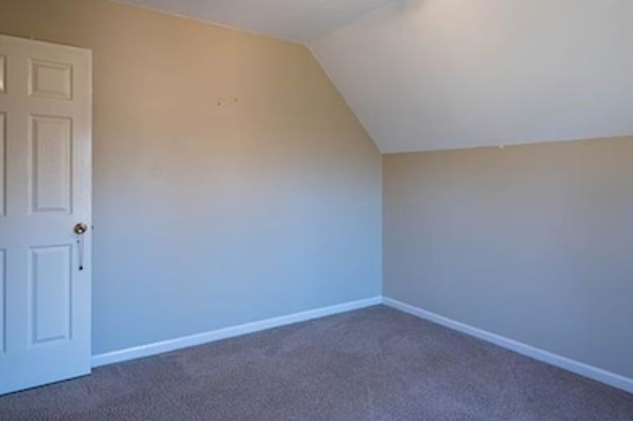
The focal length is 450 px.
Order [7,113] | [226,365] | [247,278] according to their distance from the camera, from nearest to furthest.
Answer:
[7,113] < [226,365] < [247,278]

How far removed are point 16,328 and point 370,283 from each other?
9.75 feet

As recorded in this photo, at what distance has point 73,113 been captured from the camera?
9.12 ft

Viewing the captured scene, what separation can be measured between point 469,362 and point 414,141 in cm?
190

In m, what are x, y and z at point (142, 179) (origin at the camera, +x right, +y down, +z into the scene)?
(-1.23, -0.23, 3.18)

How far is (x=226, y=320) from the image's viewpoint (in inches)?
144

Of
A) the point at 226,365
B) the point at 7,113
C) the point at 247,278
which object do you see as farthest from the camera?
the point at 247,278

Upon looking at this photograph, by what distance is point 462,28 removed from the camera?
285 centimetres

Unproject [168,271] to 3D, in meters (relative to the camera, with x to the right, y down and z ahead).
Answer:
(-1.09, 0.44, 3.35)

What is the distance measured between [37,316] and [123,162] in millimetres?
1094

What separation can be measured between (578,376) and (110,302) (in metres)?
3.14

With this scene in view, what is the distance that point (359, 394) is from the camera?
9.10 ft

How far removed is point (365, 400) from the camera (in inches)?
106

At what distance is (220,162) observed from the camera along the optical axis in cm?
353

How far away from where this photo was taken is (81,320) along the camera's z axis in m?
2.91

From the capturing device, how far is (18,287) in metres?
2.69

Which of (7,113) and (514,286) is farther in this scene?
(514,286)

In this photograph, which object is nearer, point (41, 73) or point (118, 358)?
point (41, 73)

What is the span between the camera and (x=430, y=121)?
3770 mm

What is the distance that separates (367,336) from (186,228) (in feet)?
5.51

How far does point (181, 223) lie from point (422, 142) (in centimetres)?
218

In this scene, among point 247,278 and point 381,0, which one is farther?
point 247,278

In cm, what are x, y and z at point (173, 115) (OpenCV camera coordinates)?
(-105, -71, 327)
